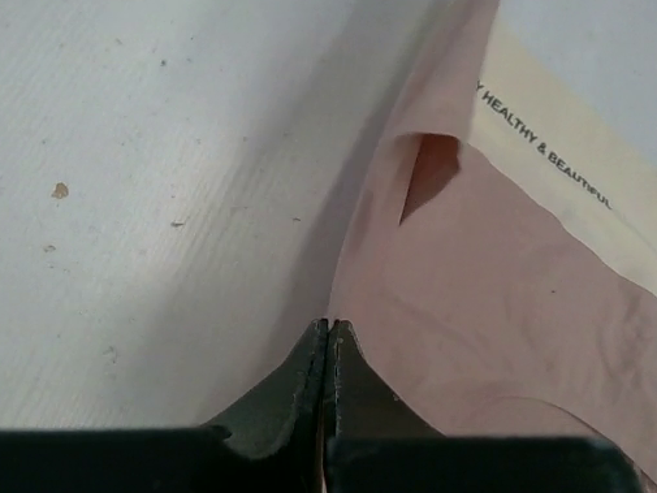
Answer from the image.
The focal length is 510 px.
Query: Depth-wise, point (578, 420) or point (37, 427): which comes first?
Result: point (37, 427)
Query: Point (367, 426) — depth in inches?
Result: 3.0 inches
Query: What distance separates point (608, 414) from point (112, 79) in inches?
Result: 12.0 inches
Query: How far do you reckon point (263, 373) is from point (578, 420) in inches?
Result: 6.9 inches
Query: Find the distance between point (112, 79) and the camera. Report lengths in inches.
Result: 8.8 inches
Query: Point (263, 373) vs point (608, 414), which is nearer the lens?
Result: point (263, 373)
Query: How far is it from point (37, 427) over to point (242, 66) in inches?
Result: 6.9 inches
